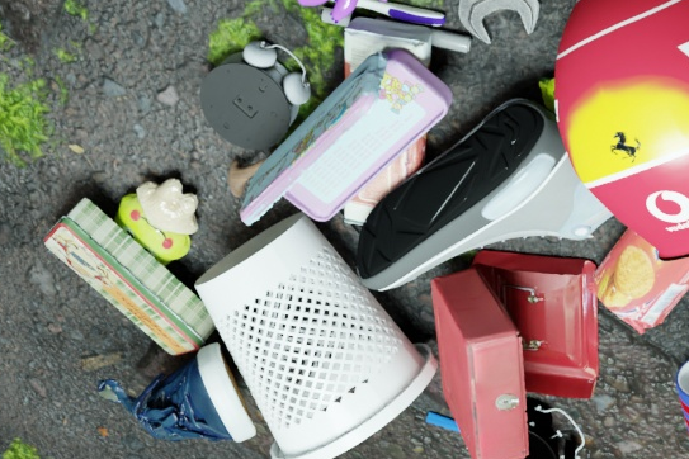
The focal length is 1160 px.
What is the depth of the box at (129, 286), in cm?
128.1
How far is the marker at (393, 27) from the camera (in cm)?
105.0
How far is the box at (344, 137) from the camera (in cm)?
103.5
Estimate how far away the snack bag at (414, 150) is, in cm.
108.7
